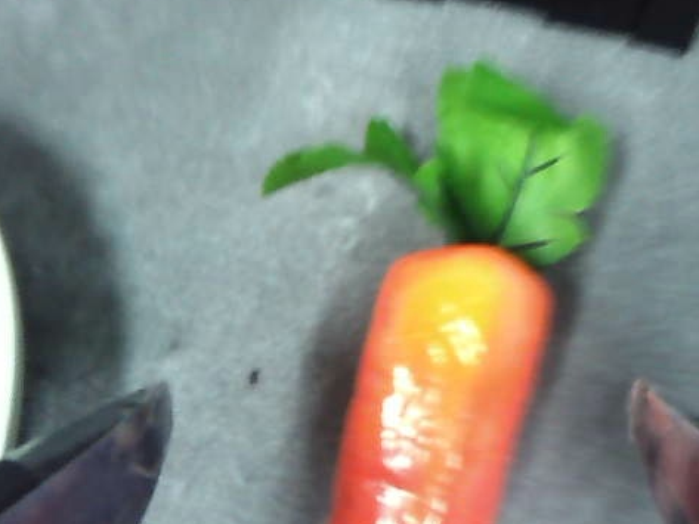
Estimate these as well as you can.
### Please report the distance between the fingertips and the carrot at (x=441, y=419).
0.008 metres

